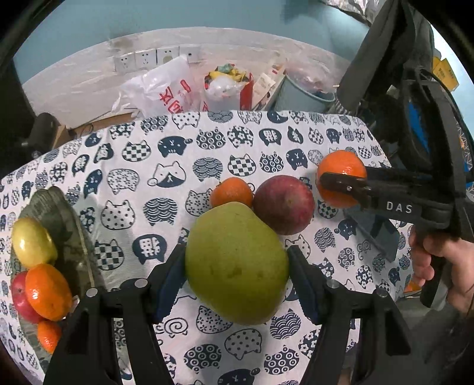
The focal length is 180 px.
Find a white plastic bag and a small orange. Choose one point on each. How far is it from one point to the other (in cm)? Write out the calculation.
White plastic bag: pixel (166, 88), depth: about 49.2 cm
Small orange: pixel (231, 192), depth: about 19.0 cm
Difference across the image: about 42.7 cm
Depth difference = 49.2 - 19.0 = 30.2 cm
Distance = sqrt(difference across the image^2 + depth difference^2) = sqrt(42.7^2 + 30.2^2) = 52.3 cm
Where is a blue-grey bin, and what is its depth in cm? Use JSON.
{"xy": [305, 94], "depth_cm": 56.8}
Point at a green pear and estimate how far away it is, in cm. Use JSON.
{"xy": [237, 263], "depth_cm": 8.2}
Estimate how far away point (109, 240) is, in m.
0.156
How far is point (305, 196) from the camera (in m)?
0.187
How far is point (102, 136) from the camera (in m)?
0.199
